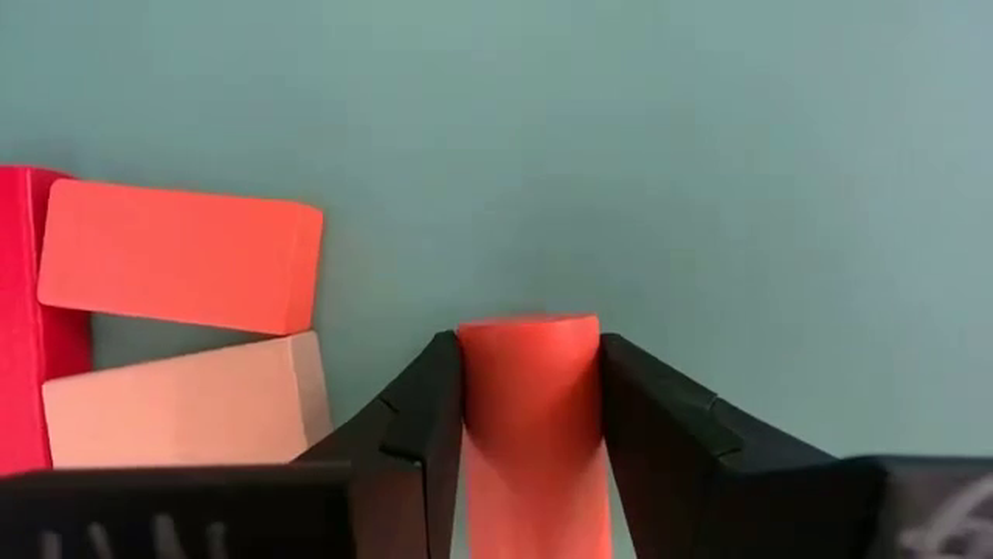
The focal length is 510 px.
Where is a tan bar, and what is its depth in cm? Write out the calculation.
Pixel: (186, 399)
Endpoints: (50, 442), (325, 391)
Apparent size = √((325 − 50)² + (442 − 391)²) = 280 px
Real size ≈ 6.2 cm
Depth = focal length × real size / apparent size = 510 × 6.2 / 280 = 11.3 cm
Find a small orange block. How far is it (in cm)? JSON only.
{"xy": [528, 387], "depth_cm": 9.0}
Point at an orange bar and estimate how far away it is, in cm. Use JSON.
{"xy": [179, 256], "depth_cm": 11.5}
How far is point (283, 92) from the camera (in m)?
0.129
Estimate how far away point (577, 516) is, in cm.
9.3
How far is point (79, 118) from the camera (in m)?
0.132
